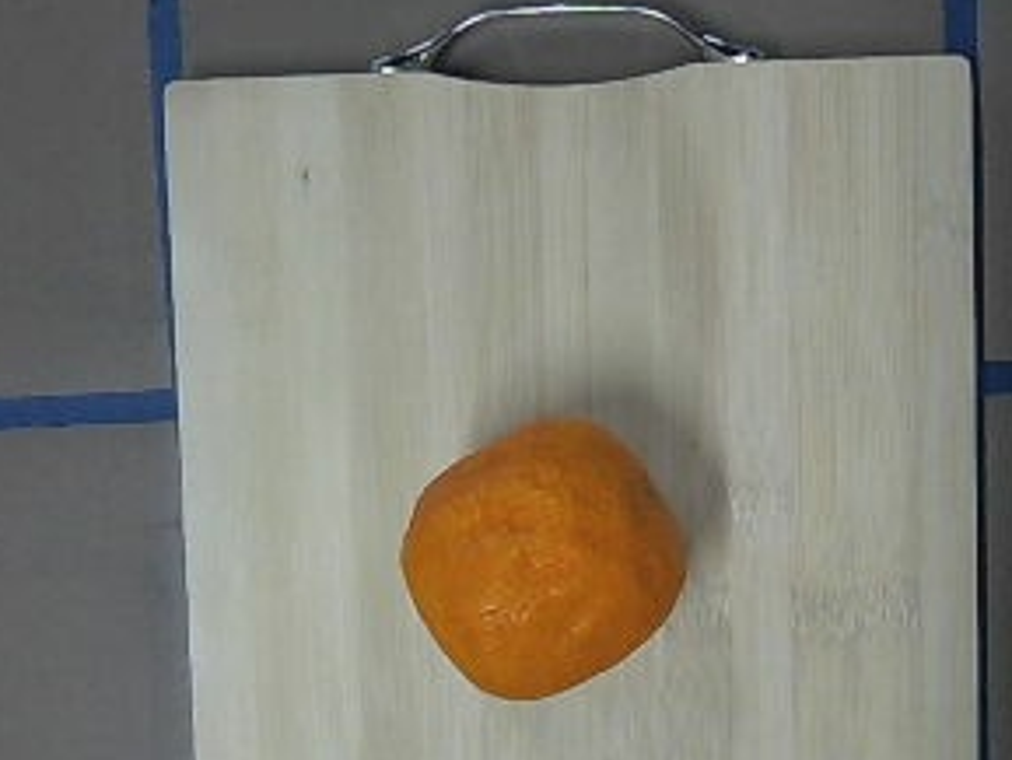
Q: The orange less wide than 10 centimeters?
A: Yes.
Q: What distance is the orange from the camera at?
A: 42.3 centimeters.
